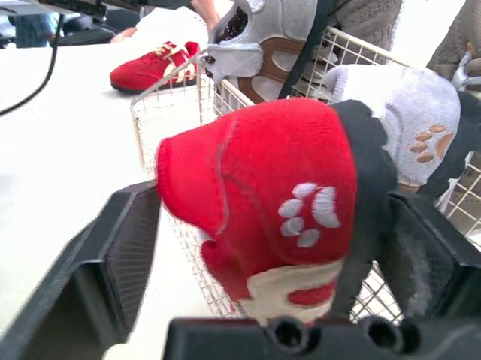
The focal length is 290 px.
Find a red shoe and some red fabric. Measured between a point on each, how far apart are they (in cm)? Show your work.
Red shoe: pixel (134, 76), depth ≈ 48.4 cm
Red fabric: pixel (228, 172), depth ≈ 7.9 cm
Difference in the image plane ≈ 24.0 cm
Depth difference = 48.4 − 7.9 = 40.5 cm
Distance = √(difference in the image plane² + depth difference²) = √(24.0² + 40.5²) = 47.1 cm
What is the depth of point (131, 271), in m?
0.073
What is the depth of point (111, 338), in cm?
6.7
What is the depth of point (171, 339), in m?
0.049
